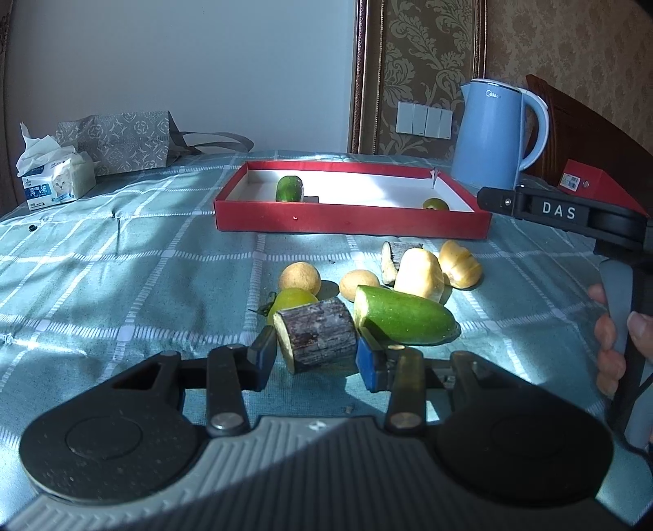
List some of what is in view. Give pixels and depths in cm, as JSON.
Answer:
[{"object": "green tomato", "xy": [436, 204], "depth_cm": 33.1}]

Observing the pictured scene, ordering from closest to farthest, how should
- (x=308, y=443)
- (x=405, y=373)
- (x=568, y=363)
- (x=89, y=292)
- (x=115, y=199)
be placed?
1. (x=308, y=443)
2. (x=405, y=373)
3. (x=568, y=363)
4. (x=89, y=292)
5. (x=115, y=199)

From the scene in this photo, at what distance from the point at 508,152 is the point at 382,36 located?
43.8 centimetres

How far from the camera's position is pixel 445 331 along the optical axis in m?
0.18

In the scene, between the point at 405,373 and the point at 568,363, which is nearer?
the point at 405,373

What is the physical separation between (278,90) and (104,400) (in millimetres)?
821

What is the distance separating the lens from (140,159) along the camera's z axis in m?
0.50

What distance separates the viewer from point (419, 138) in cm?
77.7

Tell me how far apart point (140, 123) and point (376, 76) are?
57.3cm

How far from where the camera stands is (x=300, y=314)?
14.0 cm

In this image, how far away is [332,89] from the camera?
724 millimetres

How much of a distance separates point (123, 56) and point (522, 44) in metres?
1.29

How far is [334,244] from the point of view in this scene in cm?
29.8

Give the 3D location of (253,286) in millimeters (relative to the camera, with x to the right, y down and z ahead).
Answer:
(-49, 22, 232)

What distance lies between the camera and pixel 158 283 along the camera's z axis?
0.733ft

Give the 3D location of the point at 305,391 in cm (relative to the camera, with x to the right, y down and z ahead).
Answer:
(-0.6, 7.1, 15.4)

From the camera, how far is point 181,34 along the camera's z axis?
1.993 feet

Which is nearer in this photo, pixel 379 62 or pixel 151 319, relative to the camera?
pixel 151 319
